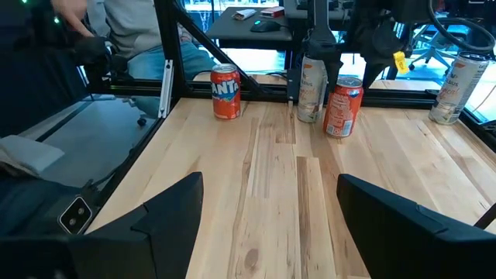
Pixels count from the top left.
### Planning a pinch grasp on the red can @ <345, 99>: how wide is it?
0.060 metres

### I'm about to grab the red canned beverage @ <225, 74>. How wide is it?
0.061 metres

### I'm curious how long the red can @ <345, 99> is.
0.123 metres

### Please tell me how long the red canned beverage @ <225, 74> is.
0.126 metres

